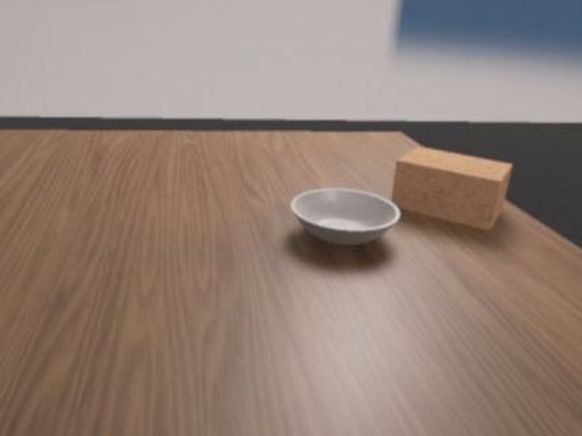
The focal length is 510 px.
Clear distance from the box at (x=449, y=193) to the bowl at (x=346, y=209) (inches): 2.0
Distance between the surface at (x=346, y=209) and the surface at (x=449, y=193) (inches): 4.6
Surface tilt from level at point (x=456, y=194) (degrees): 90
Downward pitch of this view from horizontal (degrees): 23
